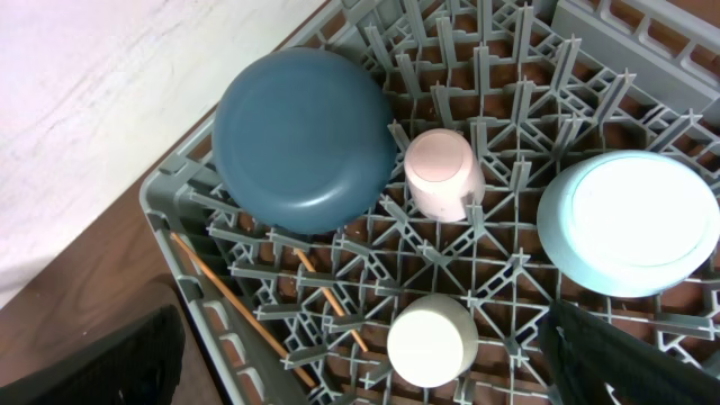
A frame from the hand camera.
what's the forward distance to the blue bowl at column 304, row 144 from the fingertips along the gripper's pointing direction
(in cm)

27.0cm

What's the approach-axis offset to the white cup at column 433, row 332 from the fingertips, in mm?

136mm

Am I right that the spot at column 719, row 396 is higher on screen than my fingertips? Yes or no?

no

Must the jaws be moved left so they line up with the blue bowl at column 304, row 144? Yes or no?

yes

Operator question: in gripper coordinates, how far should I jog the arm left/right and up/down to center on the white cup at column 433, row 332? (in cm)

right 5.7cm, down 13.2cm

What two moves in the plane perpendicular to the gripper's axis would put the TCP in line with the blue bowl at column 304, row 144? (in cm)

left 5.2cm, down 2.5cm

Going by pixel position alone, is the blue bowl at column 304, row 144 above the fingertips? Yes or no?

yes

